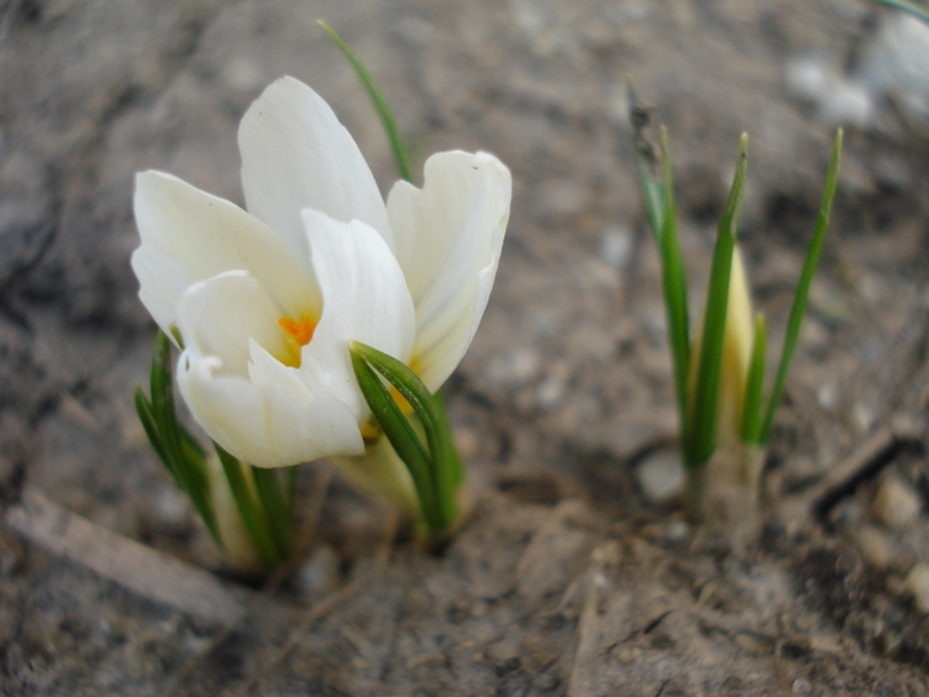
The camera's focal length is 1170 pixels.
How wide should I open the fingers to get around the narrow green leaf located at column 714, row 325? 0.3 centimeters
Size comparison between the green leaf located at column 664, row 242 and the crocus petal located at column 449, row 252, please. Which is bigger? the green leaf
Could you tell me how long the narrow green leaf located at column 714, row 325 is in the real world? 4.9 centimeters
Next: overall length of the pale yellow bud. 3.1 centimeters
